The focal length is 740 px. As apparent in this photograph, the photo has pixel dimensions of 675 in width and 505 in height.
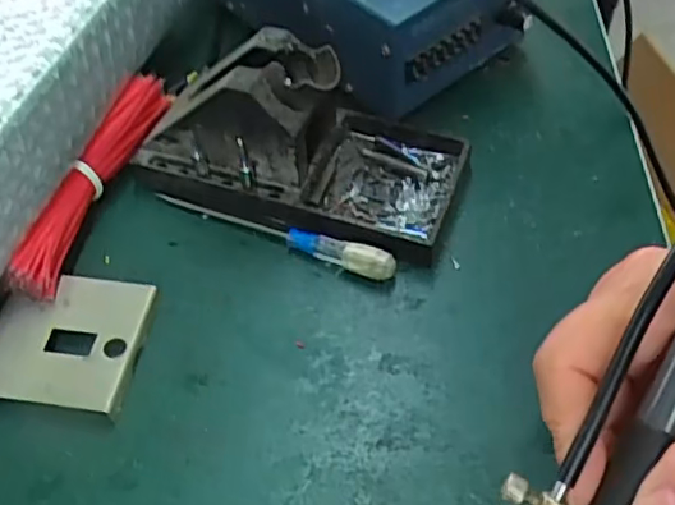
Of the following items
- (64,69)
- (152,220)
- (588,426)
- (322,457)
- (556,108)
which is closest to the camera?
(588,426)

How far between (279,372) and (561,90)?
234mm

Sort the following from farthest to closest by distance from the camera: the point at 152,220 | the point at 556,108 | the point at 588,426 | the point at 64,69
the point at 556,108 → the point at 152,220 → the point at 64,69 → the point at 588,426

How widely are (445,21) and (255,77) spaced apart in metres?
0.113

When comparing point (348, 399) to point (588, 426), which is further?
point (348, 399)

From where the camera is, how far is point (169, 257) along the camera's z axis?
1.167 ft

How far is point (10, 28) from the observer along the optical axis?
0.360m

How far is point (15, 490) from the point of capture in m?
0.288

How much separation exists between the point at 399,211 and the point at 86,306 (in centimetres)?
15.3

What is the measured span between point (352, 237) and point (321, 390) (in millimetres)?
75

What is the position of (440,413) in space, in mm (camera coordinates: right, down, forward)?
(42, 66, 302)

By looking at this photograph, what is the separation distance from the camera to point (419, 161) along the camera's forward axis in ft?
1.260

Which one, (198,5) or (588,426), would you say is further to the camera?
(198,5)

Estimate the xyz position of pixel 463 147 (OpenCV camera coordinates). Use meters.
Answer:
(0.064, -0.053, 0.373)

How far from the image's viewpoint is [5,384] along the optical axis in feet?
0.998

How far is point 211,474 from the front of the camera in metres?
0.289

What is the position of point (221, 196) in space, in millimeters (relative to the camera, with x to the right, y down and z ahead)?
(-57, -28, 366)

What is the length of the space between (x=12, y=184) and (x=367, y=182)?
167 millimetres

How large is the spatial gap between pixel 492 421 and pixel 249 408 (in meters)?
0.100

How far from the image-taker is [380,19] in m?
0.365

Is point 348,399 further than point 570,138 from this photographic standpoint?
No

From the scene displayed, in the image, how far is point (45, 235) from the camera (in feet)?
1.081

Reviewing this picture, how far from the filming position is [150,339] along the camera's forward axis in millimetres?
325
